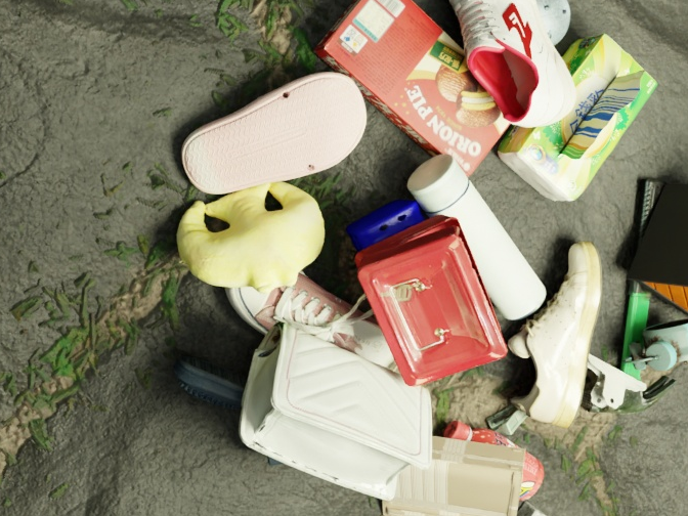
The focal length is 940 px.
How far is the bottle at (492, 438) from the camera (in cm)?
121.0
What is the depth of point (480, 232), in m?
1.111
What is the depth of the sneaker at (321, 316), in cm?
110.3
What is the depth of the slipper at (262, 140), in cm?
108.0
